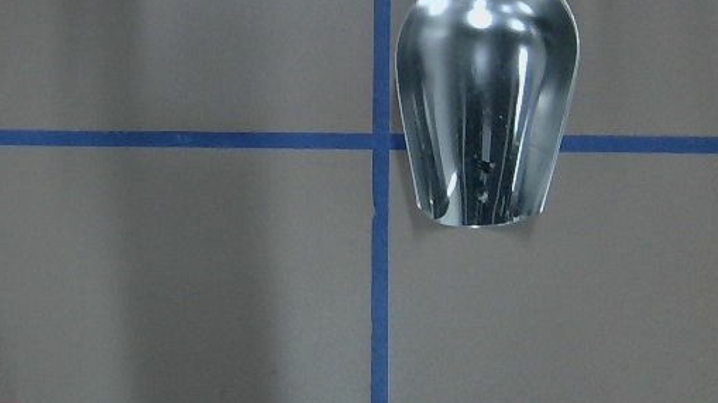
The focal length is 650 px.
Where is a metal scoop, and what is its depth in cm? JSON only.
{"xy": [488, 40], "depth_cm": 34.3}
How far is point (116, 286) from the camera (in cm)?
40.2
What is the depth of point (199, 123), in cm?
40.4
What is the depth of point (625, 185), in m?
0.384
